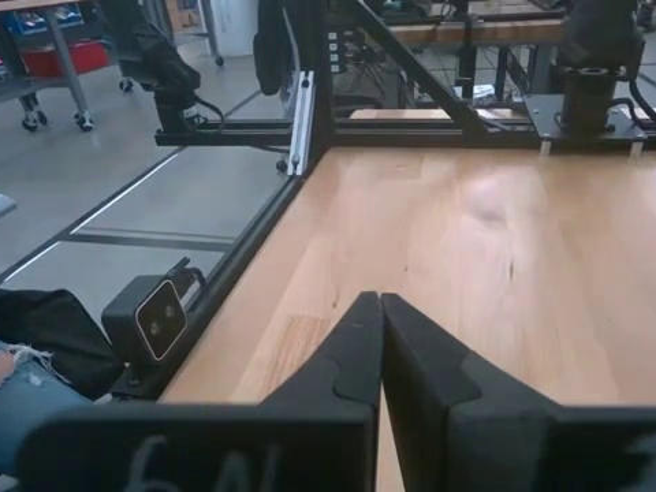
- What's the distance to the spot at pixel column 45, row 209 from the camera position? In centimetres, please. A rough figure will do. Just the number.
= 258
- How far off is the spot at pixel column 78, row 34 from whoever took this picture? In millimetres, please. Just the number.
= 3798
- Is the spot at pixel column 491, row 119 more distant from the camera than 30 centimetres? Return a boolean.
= true
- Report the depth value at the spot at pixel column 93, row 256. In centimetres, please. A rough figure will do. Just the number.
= 209
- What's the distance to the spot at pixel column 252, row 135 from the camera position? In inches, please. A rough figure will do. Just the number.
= 28
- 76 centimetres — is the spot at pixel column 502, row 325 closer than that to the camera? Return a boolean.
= true
